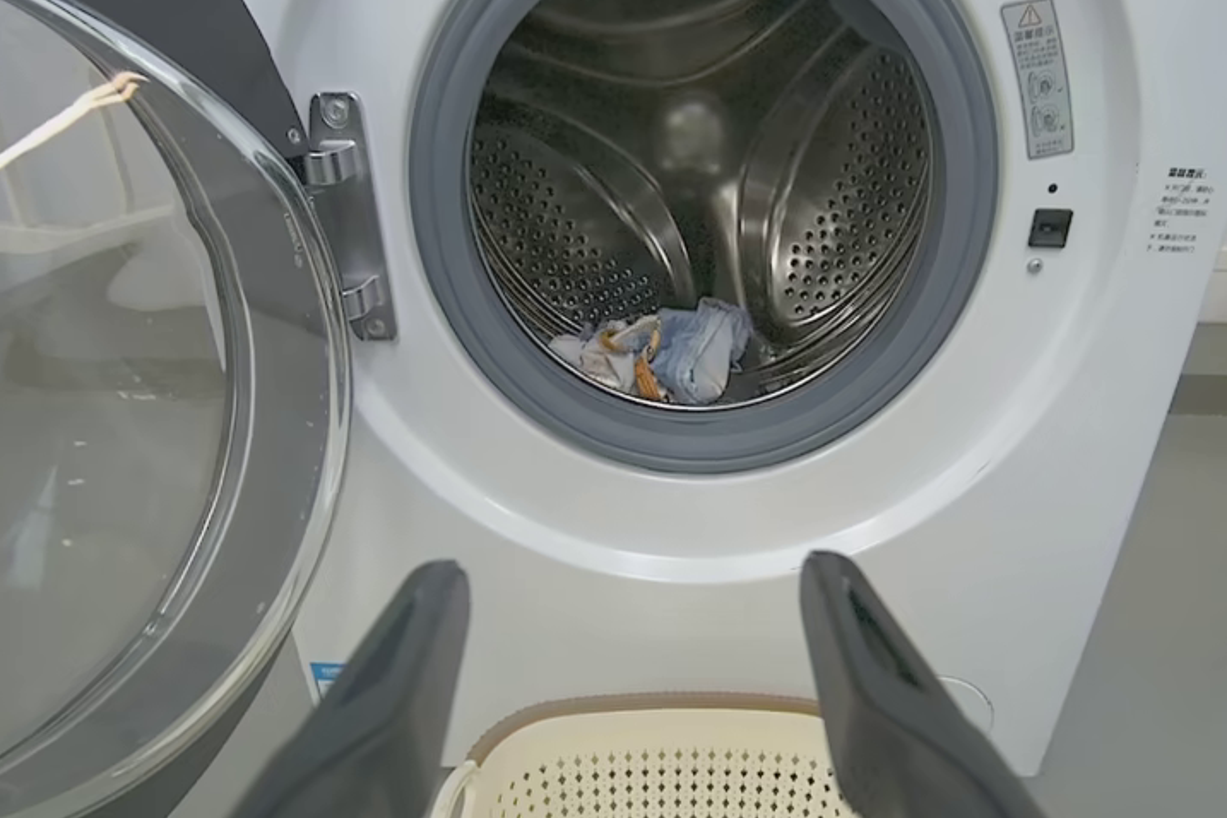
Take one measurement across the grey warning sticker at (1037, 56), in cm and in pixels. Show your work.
True span ≈ 7.9 cm
Edges: (1027, 1), (1055, 154)
Span in pixels = √((1055 - 1027)² + (154 - 1)²) = 156 px
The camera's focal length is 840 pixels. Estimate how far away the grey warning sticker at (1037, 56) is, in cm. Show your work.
Depth = focal length · true span / span in pixels = 840 · 7.9 / 156 = 42.5 cm
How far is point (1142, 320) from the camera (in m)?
0.473
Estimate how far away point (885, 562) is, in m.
0.561
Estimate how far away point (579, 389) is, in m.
0.558
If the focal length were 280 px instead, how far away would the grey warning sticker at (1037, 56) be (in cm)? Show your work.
Depth = focal length · true span / span in pixels = 280 · 7.9 / 156 = 14.2 cm
